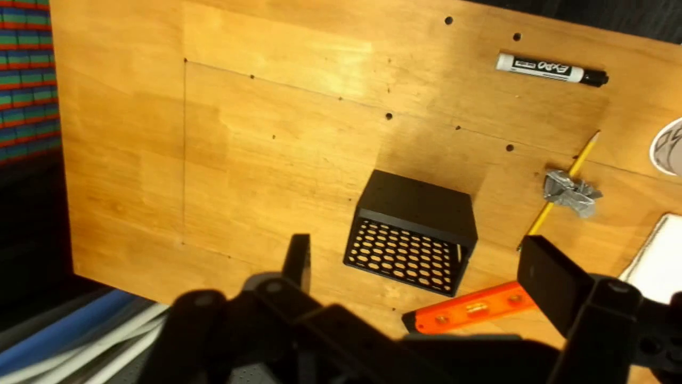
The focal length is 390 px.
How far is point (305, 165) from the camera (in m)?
0.572
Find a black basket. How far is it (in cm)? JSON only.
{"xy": [401, 251], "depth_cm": 51.2}
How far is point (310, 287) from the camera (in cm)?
65.0
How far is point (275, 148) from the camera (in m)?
0.573
